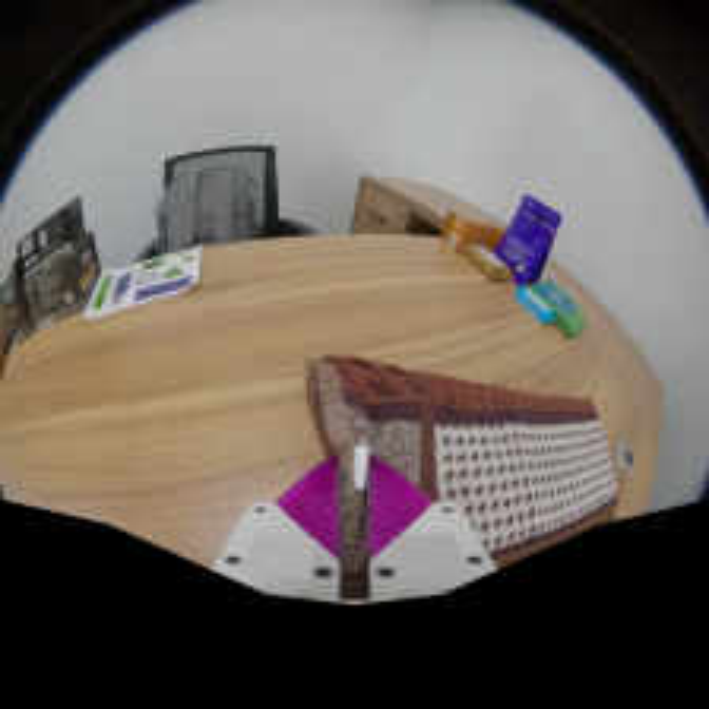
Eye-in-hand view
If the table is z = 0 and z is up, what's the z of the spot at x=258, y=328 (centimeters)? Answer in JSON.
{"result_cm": 0.0}
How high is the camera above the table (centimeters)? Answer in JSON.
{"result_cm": 19.5}
